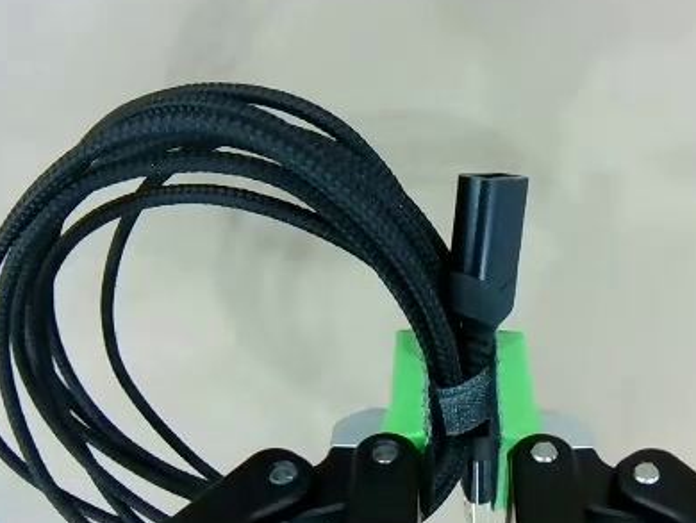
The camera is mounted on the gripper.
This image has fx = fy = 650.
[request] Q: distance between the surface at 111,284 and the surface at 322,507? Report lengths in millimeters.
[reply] 189 millimeters.
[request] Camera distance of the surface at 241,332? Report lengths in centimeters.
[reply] 26.5 centimeters.
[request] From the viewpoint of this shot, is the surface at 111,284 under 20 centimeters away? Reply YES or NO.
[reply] NO.
